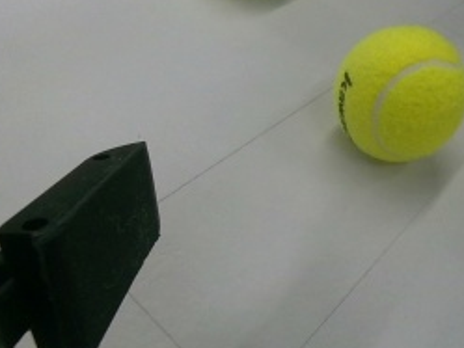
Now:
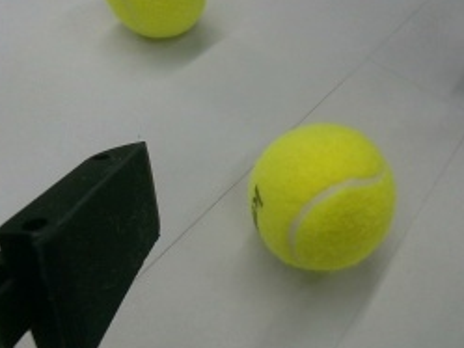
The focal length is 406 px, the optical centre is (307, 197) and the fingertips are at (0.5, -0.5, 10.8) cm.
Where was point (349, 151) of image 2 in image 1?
[433, 40]
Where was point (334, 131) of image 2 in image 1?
[419, 28]
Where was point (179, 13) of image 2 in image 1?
out of view
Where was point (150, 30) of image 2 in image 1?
out of view
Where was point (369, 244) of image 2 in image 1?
[445, 128]
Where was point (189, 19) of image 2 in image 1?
out of view
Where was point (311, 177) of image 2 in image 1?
[400, 55]
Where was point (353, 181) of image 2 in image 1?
[436, 62]
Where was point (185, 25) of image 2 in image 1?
out of view
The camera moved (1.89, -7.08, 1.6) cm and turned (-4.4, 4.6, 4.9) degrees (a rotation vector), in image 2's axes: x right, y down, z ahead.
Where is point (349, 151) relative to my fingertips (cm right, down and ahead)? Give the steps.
Match in image 1: (433, 40)
Lens distortion: small
Without the rotation = (433, 40) rotated by (4.4, -4.6, -4.9) degrees = (386, -2)
Disparity in y = -2 - 151 = -153 px
Pixels from centre = -2 - 197 = -199 px
Depth = (focal length · move down - pixels from centre · move ahead) / disparity = (406 · (-7.08) - (-199) · 1.6) / (-153) = (-2874.48 - (-318.4)) / (-153) = -2556.08 / (-153) = 16.7 cm
Right of the camera = (x - centre x) · depth / focal length = (349 - 307) · 16.7 / 406 = 1.7 cm
Down from the camera = (y - centre y) · depth / focal length = (151 - 197) · 16.7 / 406 = -1.9 cm
From the fingertips = (right, down, depth) - fingertips = (1.7, -1.9, 16.7) - (0.5, -0.5, 10.8) = (1.2, -1.4, 5.9) cm
Would closing now pinch that exact spot? no
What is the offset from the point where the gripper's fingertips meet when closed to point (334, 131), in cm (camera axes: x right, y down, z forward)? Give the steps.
Match in image 1: (419, 28)
Lens distortion: small
Without the rotation = (419, 28) rotated by (4.4, -4.6, -4.9) degrees = (372, -14)
Disparity in y = -14 - 131 = -145 px
Pixels from centre = -14 - 197 = -211 px
Depth = (focal length · move down - pixels from centre · move ahead) / disparity = (406 · (-7.08) - (-211) · 1.6) / (-145) = (-2874.48 - (-337.6)) / (-145) = -2536.88 / (-145) = 17.5 cm
Right of the camera = (x - centre x) · depth / focal length = (334 - 307) · 17.5 / 406 = 1.2 cm
Down from the camera = (y - centre y) · depth / focal length = (131 - 197) · 17.5 / 406 = -2.8 cm
From the fingertips = (right, down, depth) - fingertips = (1.2, -2.8, 17.5) - (0.5, -0.5, 10.8) = (0.7, -2.3, 6.7) cm
Would closing now pinch that exact spot? no
